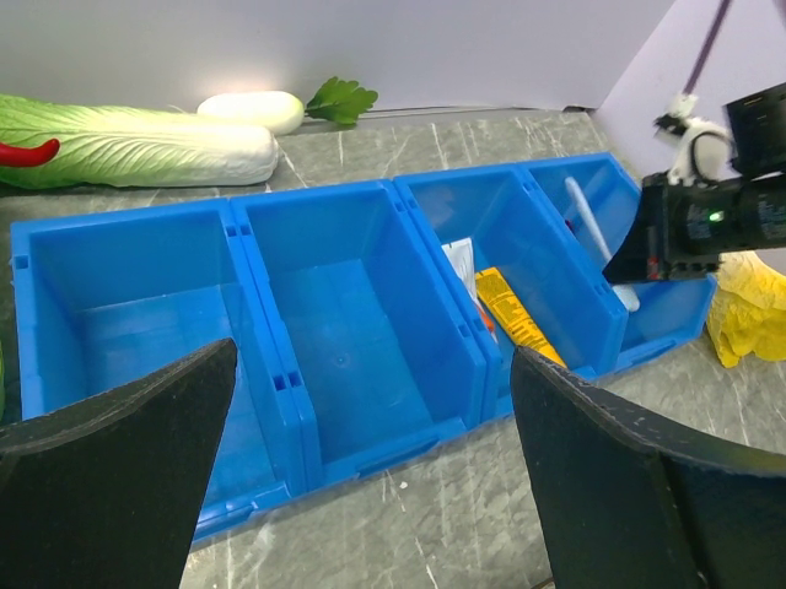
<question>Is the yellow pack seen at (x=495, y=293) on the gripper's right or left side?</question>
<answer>right</answer>
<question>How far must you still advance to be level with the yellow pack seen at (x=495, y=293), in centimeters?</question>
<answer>About 27.1 cm along the axis.</answer>
